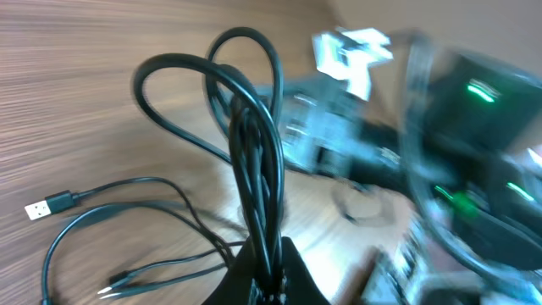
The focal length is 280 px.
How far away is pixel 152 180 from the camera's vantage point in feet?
0.888

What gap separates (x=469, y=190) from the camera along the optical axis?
0.206 m

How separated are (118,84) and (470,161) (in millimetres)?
327

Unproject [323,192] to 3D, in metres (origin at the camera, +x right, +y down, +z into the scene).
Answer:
(0.084, 0.064, 0.447)

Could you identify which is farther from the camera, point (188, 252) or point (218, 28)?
point (218, 28)

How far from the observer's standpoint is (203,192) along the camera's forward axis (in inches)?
11.97

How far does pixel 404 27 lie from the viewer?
0.691 m

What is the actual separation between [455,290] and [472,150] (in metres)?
0.205

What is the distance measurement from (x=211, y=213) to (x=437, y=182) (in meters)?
0.220

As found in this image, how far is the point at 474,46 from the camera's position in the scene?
0.625 m

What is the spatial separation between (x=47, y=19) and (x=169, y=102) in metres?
0.130

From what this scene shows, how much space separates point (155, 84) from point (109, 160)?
0.104 meters

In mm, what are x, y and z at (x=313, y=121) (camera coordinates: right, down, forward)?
(28, -21, 181)

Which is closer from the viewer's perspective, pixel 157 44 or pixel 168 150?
pixel 168 150

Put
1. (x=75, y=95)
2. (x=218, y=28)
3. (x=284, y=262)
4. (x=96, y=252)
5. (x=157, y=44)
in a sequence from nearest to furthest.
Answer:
(x=284, y=262)
(x=96, y=252)
(x=75, y=95)
(x=157, y=44)
(x=218, y=28)

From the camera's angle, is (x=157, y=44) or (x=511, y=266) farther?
(x=157, y=44)

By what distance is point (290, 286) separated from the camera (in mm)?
61

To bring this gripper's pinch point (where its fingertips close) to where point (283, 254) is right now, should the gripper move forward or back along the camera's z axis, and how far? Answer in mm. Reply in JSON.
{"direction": "back", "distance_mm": 18}

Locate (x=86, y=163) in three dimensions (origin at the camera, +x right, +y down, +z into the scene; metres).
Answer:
(-0.162, 0.009, 0.238)

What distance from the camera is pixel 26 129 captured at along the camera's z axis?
218mm

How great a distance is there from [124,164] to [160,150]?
0.039m

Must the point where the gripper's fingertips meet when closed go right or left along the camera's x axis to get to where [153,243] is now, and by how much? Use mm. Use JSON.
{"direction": "left", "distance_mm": 108}

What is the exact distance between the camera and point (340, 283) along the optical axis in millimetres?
404

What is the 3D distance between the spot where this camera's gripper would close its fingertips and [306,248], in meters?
0.307

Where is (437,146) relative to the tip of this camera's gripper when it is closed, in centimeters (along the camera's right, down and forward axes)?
(13.0, -3.9, 11.6)

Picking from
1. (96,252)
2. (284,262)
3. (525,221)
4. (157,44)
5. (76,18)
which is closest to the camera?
(284,262)

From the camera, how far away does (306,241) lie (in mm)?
386
